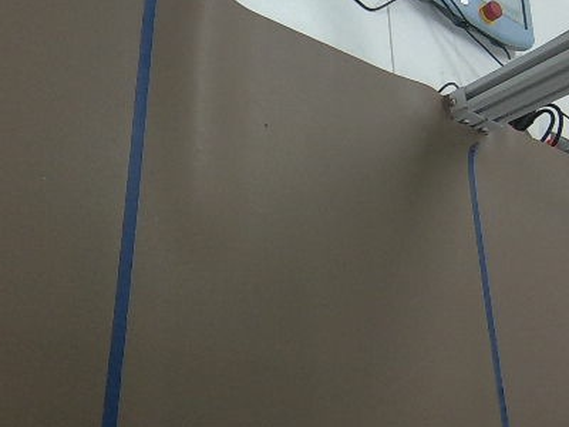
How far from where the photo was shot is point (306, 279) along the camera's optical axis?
1.799 ft

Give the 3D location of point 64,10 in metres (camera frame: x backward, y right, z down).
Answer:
(-0.479, -0.164, -0.152)

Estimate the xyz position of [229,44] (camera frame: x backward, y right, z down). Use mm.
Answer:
(-573, -48, -148)

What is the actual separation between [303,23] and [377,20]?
14.2cm

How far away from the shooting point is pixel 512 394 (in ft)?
2.193

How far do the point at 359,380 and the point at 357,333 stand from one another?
38mm

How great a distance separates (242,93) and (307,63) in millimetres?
95

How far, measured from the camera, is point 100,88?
479 mm

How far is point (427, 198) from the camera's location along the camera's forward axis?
0.679 metres

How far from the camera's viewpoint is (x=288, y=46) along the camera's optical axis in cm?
61.9

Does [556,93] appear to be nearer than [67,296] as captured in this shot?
No

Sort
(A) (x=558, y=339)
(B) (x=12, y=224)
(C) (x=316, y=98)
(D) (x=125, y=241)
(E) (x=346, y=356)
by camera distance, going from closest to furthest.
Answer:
1. (B) (x=12, y=224)
2. (D) (x=125, y=241)
3. (E) (x=346, y=356)
4. (C) (x=316, y=98)
5. (A) (x=558, y=339)

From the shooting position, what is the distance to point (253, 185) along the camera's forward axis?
0.543m

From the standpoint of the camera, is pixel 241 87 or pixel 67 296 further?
pixel 241 87

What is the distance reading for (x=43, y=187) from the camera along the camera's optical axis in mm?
429

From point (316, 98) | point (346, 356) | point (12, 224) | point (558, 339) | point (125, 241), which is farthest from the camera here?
point (558, 339)

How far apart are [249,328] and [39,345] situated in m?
0.160

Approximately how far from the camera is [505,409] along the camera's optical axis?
65.7 cm

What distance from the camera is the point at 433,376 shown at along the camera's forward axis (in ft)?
1.994

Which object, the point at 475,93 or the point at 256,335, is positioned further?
the point at 475,93

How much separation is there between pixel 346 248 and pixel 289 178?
0.080m

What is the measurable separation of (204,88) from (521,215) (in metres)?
0.422

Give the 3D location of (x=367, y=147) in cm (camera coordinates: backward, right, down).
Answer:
(-64.7, 8.0, -6.4)
